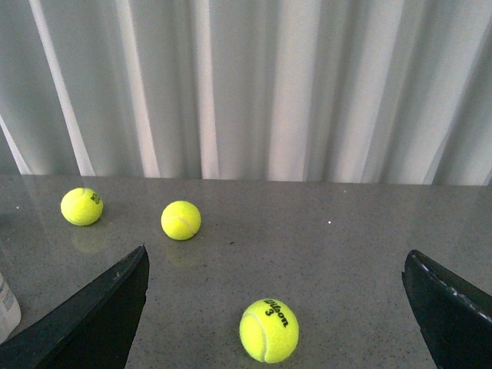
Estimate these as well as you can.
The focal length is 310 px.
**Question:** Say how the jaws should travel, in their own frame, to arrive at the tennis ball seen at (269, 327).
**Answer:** 0.6 in to the right, then 8.7 in down, then 5.2 in forward.

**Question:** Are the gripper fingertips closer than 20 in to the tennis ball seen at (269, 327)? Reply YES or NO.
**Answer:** YES.

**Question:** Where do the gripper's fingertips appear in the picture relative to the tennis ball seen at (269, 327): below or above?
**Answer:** Above.

